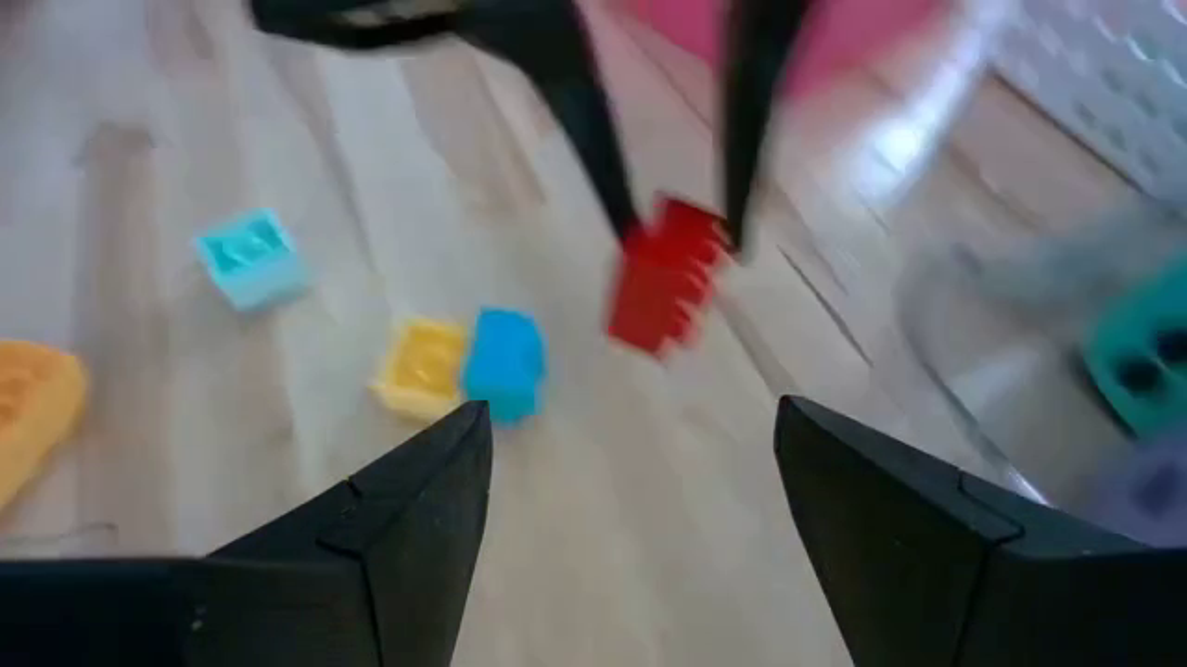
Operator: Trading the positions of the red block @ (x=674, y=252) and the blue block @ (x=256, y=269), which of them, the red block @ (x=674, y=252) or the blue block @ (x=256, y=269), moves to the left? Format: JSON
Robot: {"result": "the red block"}
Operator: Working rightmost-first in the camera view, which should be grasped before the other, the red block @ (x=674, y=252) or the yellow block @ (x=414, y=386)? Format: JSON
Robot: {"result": "the red block"}
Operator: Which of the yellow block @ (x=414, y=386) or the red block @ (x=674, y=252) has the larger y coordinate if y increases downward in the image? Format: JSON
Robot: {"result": "the yellow block"}
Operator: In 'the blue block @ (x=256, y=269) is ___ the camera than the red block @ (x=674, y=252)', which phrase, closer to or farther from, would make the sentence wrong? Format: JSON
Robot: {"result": "closer to"}
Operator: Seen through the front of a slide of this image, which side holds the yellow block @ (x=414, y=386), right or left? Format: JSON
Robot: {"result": "left"}
